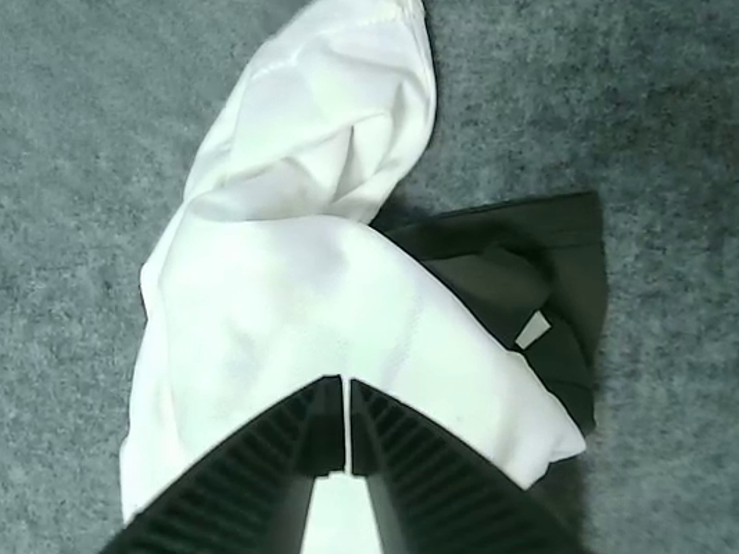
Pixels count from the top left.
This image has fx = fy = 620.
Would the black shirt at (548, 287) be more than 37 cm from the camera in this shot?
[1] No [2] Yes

[1] No

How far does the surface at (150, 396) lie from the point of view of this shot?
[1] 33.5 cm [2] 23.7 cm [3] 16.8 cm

[2] 23.7 cm

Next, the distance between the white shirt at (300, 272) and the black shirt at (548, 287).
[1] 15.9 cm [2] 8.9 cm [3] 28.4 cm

[2] 8.9 cm

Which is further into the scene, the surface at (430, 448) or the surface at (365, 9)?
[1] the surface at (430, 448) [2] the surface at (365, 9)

[2] the surface at (365, 9)

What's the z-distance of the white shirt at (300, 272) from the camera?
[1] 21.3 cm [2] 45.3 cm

[1] 21.3 cm

